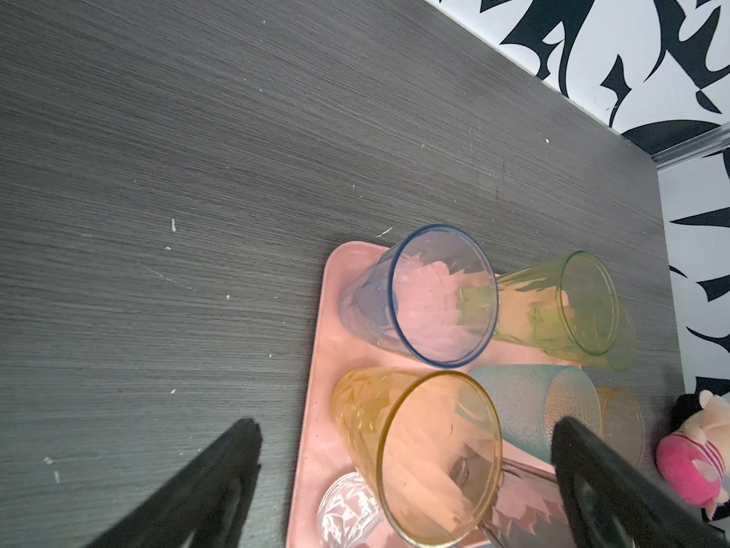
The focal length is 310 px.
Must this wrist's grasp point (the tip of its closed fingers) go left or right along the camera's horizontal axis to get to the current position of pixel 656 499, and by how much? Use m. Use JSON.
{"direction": "right", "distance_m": 0.044}

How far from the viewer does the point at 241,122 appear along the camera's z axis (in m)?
0.296

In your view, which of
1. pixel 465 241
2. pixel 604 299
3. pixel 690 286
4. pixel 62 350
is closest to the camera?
pixel 465 241

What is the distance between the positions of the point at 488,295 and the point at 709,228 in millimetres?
765

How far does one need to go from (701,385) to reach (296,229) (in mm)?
841

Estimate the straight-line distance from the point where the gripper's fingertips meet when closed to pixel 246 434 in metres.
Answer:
0.046

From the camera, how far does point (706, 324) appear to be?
0.557 m

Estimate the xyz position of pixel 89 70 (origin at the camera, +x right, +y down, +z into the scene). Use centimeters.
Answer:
(-21.0, -14.8, 26.1)

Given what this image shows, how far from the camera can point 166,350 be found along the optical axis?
0.255 metres

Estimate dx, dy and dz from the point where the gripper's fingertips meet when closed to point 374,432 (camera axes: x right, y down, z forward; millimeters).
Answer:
(-6, 32, 74)

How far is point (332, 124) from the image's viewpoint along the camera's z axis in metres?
0.331

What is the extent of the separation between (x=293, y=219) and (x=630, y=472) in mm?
286

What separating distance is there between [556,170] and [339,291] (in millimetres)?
424

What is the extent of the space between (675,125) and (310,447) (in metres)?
0.895

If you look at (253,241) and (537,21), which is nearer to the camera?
(253,241)

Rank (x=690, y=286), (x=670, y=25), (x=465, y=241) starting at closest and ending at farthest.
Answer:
(x=465, y=241) → (x=670, y=25) → (x=690, y=286)

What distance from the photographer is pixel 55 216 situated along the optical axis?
243mm

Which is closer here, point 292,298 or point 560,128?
point 292,298

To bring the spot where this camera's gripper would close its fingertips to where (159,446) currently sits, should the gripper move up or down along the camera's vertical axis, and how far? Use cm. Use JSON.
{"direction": "down", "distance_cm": 6.8}

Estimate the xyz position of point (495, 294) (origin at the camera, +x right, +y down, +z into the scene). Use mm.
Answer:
(89, 13, 198)

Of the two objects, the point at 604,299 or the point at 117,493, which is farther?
the point at 604,299

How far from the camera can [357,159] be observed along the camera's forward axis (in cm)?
33.7

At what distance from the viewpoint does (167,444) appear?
24.7 centimetres

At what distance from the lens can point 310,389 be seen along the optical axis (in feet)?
0.929

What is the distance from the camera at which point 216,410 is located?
261mm

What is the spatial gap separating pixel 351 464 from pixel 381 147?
1.005 feet

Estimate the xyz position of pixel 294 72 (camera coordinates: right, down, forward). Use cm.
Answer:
(-7.2, -19.6, 32.3)
